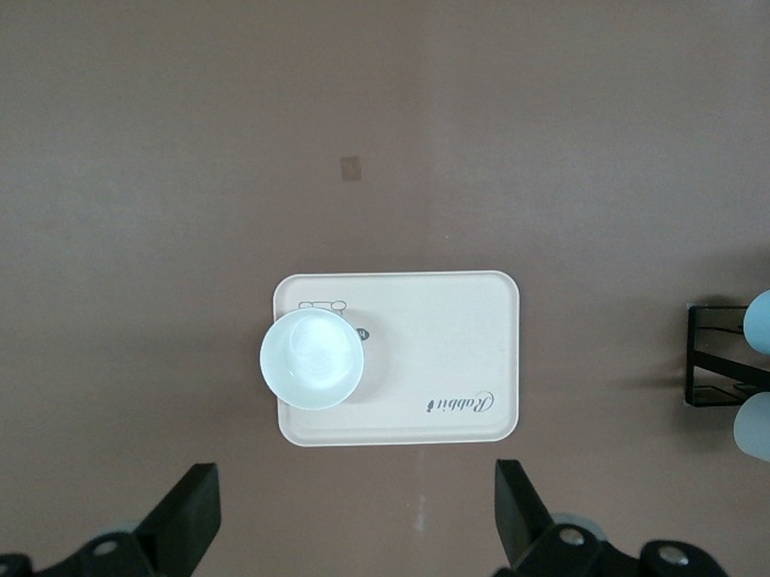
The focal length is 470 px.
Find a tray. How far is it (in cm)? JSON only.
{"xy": [439, 331], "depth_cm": 59.0}
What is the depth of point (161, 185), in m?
0.57
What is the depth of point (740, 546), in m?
0.62
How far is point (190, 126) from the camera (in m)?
0.56
